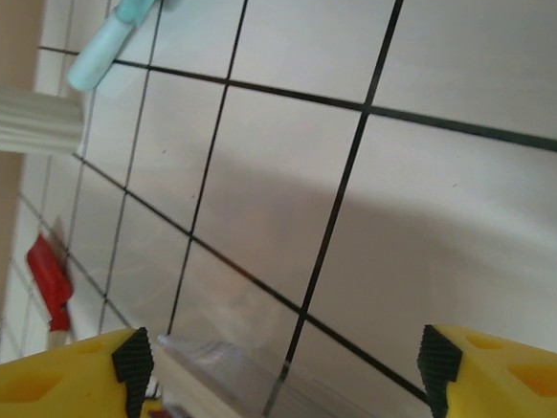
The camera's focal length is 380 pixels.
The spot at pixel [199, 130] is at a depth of 24.5 centimetres.
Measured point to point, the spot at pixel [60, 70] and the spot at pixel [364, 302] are 43.8 centimetres apart.
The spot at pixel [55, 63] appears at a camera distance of 44.0 centimetres.
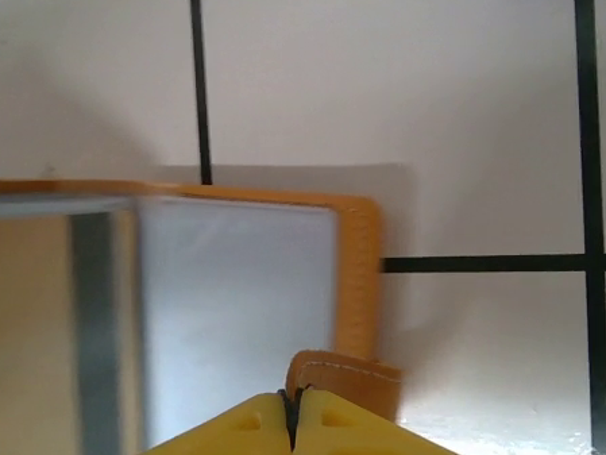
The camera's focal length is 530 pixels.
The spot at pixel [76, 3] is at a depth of 17.1 centimetres.
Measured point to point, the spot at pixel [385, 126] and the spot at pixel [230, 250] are 5.4 centimetres apart.
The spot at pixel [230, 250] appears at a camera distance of 14.9 centimetres.
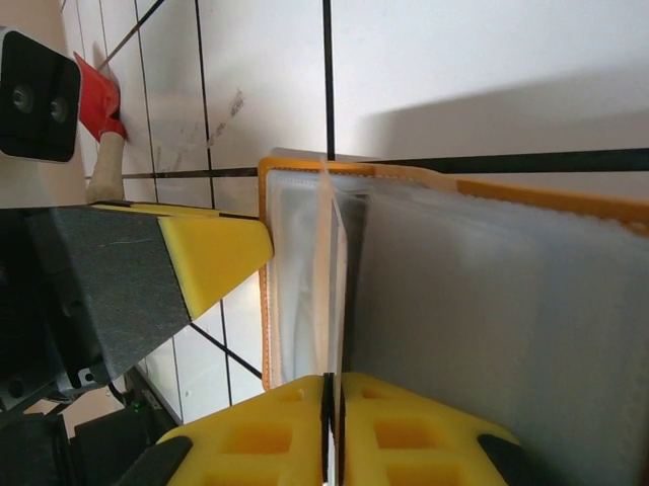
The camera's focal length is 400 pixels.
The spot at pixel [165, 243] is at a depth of 12.8 centimetres.
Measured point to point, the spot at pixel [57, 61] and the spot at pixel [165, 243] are 9.5 centimetres apart.
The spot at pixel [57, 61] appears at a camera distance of 15.6 centimetres.
